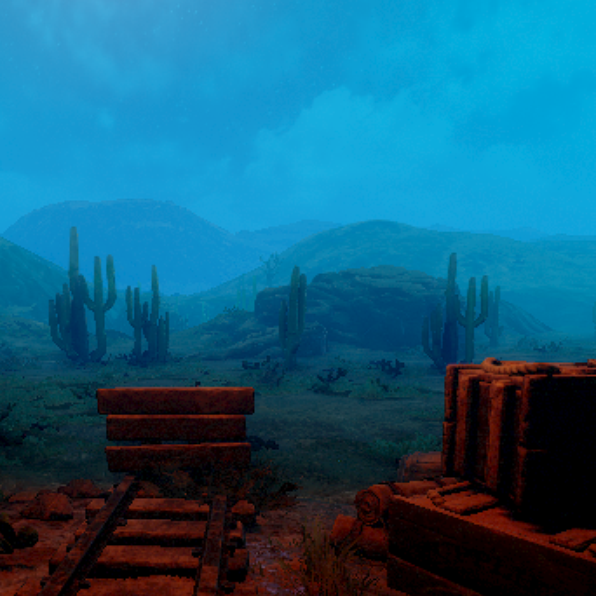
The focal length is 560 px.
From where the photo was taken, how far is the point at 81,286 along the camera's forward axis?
73.0 feet

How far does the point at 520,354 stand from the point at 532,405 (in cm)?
2728

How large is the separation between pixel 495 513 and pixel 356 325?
95.7 ft

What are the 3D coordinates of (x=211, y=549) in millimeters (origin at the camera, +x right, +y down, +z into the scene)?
(-445, 1331, 2736)

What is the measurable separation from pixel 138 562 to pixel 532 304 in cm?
7641

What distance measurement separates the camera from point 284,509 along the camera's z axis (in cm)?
431

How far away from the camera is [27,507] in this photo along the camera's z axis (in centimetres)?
371

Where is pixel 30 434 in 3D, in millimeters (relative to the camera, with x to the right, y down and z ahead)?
(-4287, 2176, 8154)

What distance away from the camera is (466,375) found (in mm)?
2867

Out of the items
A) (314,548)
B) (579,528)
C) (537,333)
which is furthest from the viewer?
(537,333)

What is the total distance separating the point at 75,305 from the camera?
2247 cm

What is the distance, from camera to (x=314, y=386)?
14247mm

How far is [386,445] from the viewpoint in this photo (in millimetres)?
7740

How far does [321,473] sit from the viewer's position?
6.51 metres

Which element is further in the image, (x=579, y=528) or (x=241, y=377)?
(x=241, y=377)

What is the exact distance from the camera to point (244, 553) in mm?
2914

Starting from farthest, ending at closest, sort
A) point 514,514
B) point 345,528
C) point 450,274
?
point 450,274, point 345,528, point 514,514

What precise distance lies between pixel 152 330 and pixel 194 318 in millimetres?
49768

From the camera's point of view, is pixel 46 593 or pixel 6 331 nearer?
pixel 46 593

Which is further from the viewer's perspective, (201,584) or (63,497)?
(63,497)

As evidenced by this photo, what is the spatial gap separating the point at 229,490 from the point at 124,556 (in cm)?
97

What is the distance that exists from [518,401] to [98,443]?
6326 mm

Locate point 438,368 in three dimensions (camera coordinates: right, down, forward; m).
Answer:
(4.58, 2.56, 19.88)
